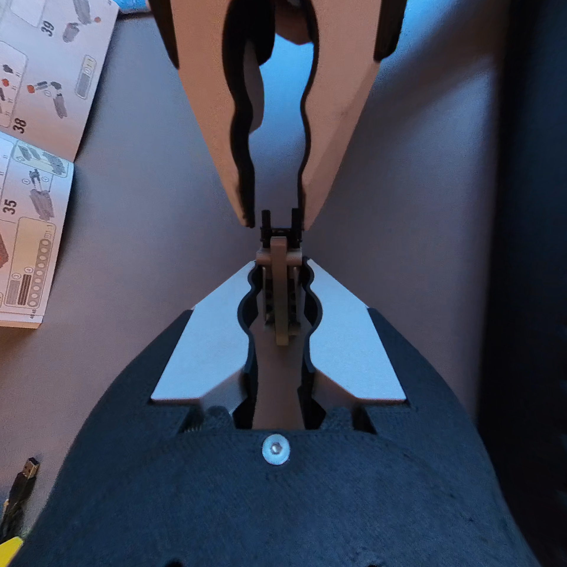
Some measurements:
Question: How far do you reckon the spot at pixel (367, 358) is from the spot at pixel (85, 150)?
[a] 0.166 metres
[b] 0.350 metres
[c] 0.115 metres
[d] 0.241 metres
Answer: b

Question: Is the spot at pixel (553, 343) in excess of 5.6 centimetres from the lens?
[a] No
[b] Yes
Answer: b

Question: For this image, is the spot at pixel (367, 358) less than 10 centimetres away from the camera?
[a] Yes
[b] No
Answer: a

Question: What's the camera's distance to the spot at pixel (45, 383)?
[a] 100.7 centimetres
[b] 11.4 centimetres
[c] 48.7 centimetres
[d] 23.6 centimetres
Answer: d

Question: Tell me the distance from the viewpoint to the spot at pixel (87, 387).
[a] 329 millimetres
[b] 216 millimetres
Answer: b

